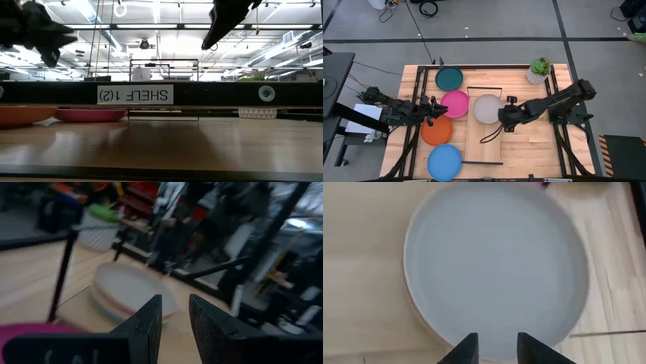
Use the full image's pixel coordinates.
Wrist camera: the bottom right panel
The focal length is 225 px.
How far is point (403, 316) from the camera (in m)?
0.213
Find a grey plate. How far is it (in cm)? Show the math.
Pixel: (494, 266)
Edge pixels: (404, 268), (588, 268)
Span in pixels = 588 − 404 = 184 px
Actual span ≈ 18.0 cm
Depth = focal length × actual span ÷ span in pixels = 225 × 18.0 ÷ 184 = 22.0 cm
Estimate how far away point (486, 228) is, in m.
0.233
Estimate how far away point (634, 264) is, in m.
0.390
